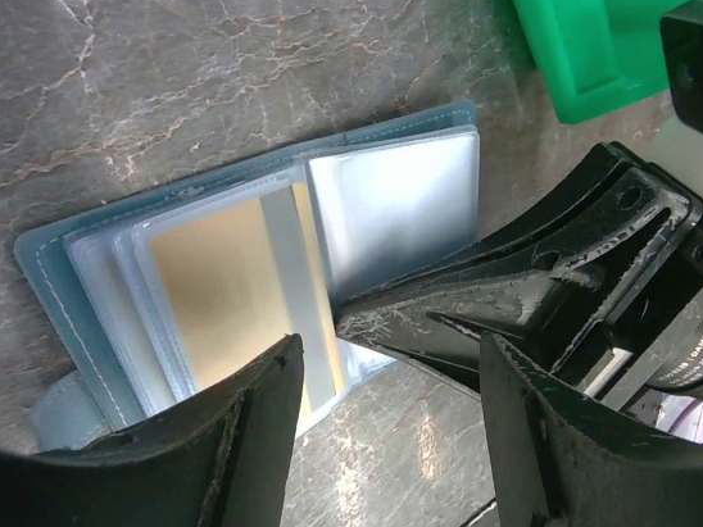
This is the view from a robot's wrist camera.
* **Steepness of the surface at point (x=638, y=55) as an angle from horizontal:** 83 degrees
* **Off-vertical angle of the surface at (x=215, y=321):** 90 degrees
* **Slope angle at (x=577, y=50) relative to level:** 35 degrees
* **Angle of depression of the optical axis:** 49 degrees
